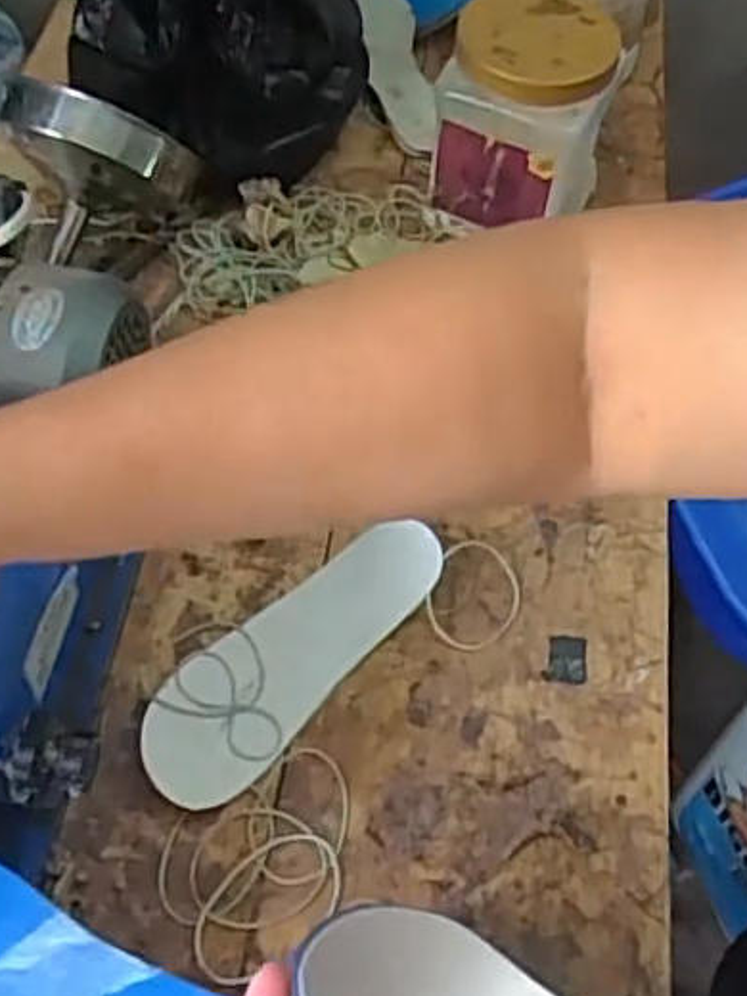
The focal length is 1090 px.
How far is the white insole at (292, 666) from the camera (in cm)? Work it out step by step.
Edges: (154, 788), (420, 522)
True span: about 23.9 cm
Apparent span = sqrt((420 - 154)^2 + (788 - 522)^2) = 376 px
Distance = focal length * true span / apparent span = 1090 * 23.9 / 376 = 69.3 cm
